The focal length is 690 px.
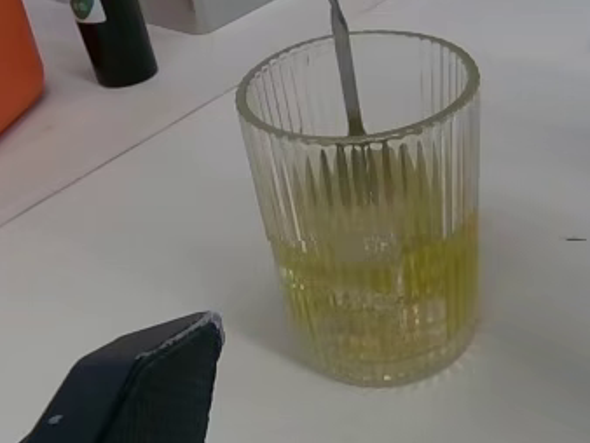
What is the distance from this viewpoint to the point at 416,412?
212mm

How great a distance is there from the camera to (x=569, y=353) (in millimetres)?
219

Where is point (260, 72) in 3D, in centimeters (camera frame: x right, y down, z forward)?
(-1.0, -4.3, 20.4)

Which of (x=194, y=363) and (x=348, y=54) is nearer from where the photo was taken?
(x=194, y=363)

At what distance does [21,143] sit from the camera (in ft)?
1.34

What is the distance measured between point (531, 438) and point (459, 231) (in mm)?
66

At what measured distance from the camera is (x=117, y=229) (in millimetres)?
325

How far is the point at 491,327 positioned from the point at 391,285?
0.06 meters

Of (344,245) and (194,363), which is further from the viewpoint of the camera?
(344,245)

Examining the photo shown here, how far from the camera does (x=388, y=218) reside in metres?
0.19

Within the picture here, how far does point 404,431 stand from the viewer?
8.16 inches

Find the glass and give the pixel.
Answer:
[365,217]

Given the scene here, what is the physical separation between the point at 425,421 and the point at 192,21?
1.174 feet

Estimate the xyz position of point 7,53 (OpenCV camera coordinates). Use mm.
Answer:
(-154, -91, 399)

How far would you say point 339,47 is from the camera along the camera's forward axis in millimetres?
209

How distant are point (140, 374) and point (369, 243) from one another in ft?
0.40

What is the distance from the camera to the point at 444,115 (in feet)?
0.59

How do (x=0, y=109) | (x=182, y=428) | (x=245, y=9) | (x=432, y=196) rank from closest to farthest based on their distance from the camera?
(x=182, y=428) < (x=432, y=196) < (x=0, y=109) < (x=245, y=9)
